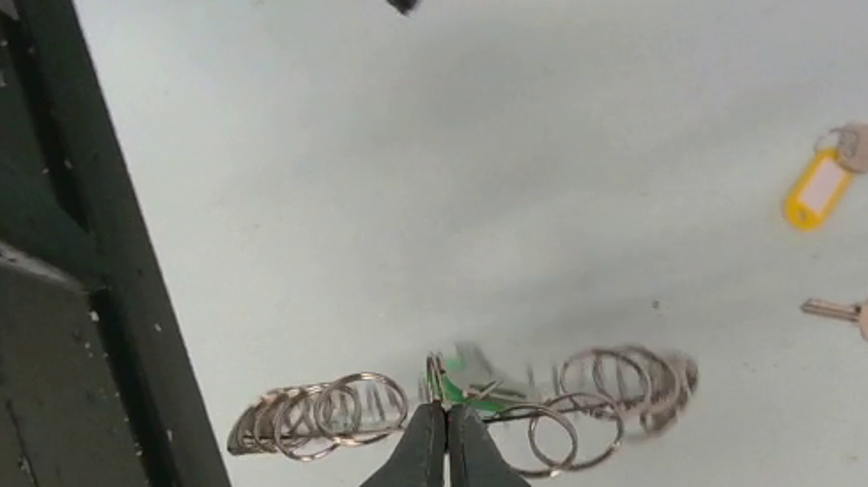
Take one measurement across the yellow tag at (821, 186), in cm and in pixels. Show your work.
Physical size ≈ 4.1 cm
Edge pixels: (795, 227), (837, 161)
Size in pixels = √((837 − 795)² + (227 − 161)²) = 78 px
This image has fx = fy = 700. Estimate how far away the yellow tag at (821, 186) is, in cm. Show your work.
Distance = focal length × physical size ÷ size in pixels = 700 × 4.1 ÷ 78 = 36.8 cm
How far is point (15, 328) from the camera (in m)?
0.375
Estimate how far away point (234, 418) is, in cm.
38.0
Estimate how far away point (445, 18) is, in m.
0.363
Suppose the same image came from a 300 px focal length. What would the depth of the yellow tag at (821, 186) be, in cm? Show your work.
Distance = focal length × physical size ÷ size in pixels = 300 × 4.1 ÷ 78 = 15.8 cm
